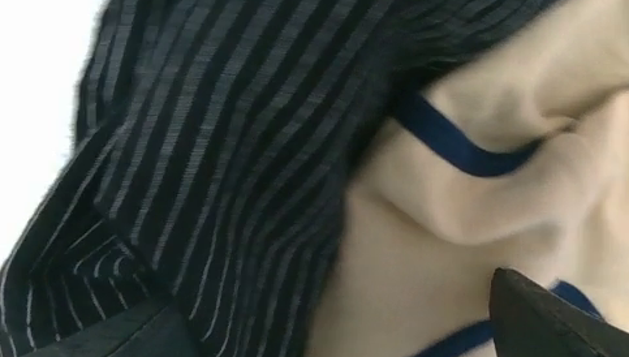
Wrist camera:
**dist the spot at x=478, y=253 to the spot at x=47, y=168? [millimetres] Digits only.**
105

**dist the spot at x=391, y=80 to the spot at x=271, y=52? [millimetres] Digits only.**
32

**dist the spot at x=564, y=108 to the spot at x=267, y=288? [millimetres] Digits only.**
81

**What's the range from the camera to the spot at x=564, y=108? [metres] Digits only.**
0.130

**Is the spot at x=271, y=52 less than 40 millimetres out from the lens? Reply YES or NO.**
NO

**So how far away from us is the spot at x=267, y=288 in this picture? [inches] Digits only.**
4.9

